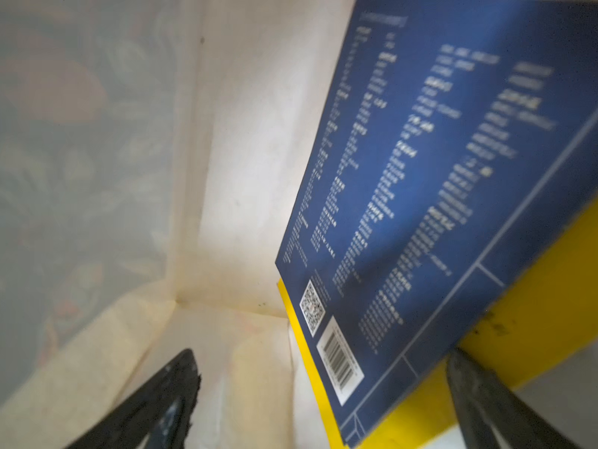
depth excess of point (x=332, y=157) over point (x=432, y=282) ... 5.5 centimeters.
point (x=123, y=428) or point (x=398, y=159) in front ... Point (x=123, y=428).
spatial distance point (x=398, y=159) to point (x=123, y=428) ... 11.9 centimeters.
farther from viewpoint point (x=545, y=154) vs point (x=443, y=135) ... Point (x=443, y=135).
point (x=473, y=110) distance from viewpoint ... 7.4 centimeters.
